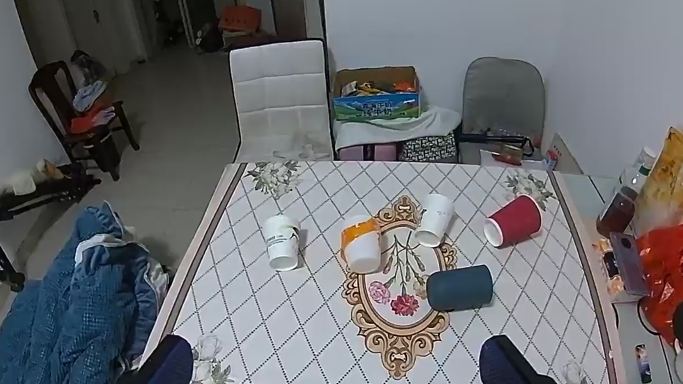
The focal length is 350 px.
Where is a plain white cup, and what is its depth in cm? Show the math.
Position in the image: (435, 220)
Opposite edges: (426, 246), (444, 196)
Apparent span = sqrt((444 - 426)**2 + (246 - 196)**2) = 53 px
Actual span ~ 11.0 cm
Distance = focal length * actual span / apparent span = 350 * 11.0 / 53 = 72.6 cm
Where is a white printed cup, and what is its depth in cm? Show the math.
Position in the image: (283, 241)
Opposite edges: (277, 214), (290, 270)
Apparent span = sqrt((290 - 277)**2 + (270 - 214)**2) = 57 px
Actual span ~ 11.1 cm
Distance = focal length * actual span / apparent span = 350 * 11.1 / 57 = 68.2 cm
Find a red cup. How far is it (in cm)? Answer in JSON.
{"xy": [513, 221], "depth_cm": 64.1}
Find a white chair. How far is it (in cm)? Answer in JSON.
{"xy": [281, 98], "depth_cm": 139.8}
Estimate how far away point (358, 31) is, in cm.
129.4
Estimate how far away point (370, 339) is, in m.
0.57
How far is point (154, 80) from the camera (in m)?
3.37
